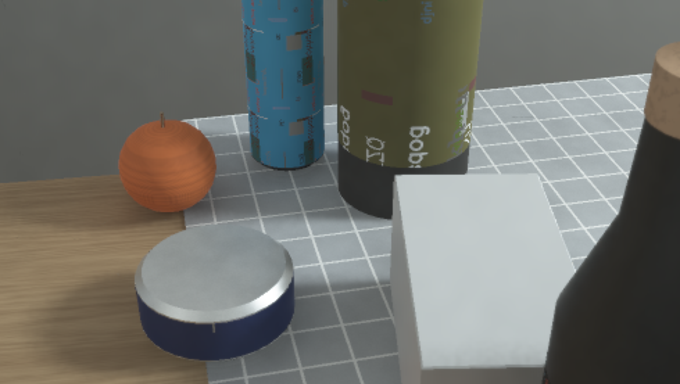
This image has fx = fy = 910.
The direct distance between the can at (283,64) and the bottle at (650,320) works out to 15 inches.
As far as I can tell, the surface at (236,103) is 40 inches from the camera.
The real-world distance between the box at (473,319) and the surface at (146,290) is approximately 7 inches.
From the viewpoint of this photo, the surface at (146,290) is 19 inches away.
Given the can at (283,64) and the bottle at (650,320), the farther one from the lens is the can.
